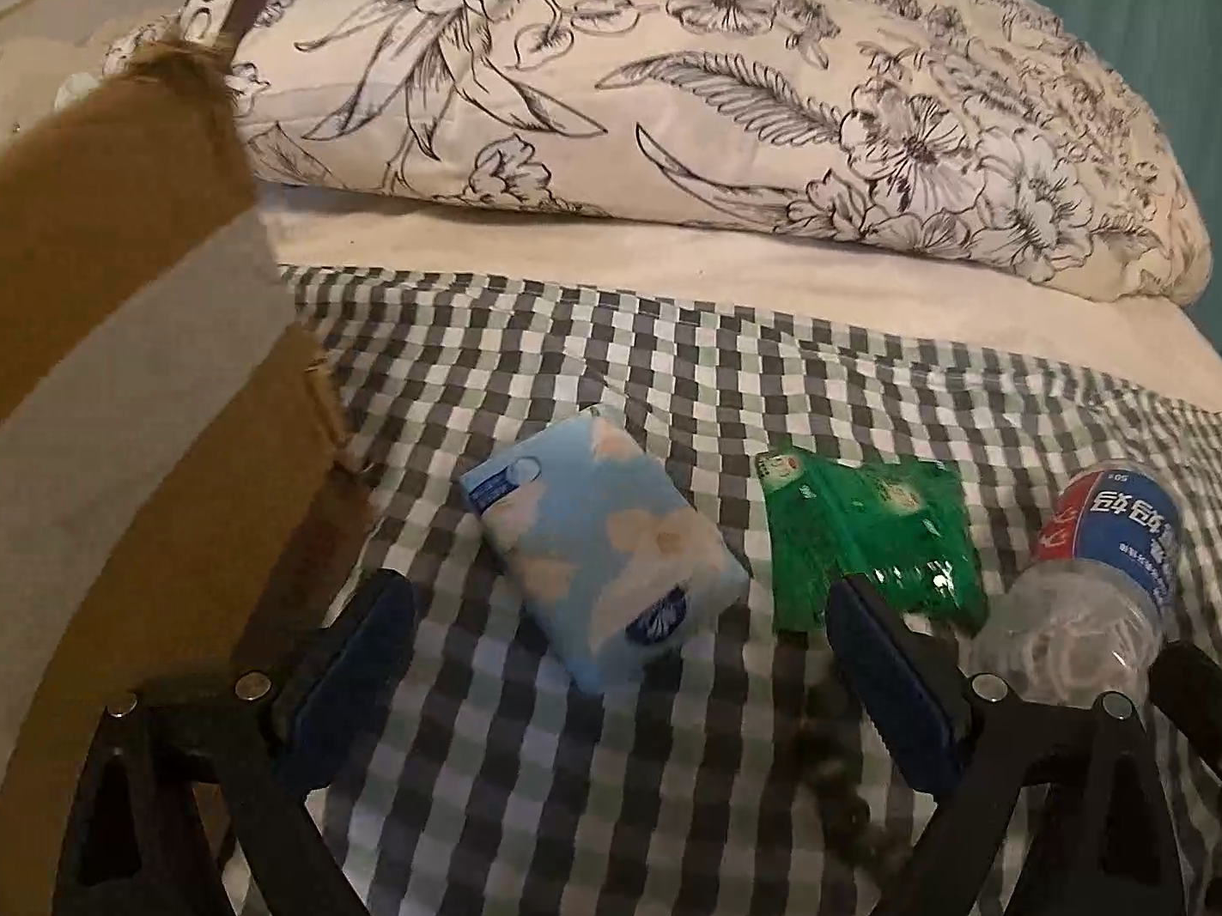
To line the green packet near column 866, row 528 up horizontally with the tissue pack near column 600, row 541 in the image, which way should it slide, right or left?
Left.
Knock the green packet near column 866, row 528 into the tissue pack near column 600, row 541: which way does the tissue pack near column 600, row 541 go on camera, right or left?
Left.
